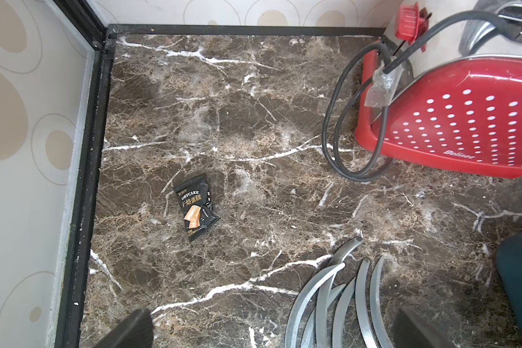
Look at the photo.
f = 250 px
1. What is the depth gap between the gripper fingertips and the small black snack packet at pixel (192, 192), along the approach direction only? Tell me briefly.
Approximately 245 millimetres.
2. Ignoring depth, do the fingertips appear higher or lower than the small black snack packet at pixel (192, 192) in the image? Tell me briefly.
In the image, the fingertips appear lower than the small black snack packet at pixel (192, 192).
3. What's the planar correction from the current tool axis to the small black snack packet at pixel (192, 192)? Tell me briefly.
You'd move 115 millimetres to the left and 81 millimetres down.
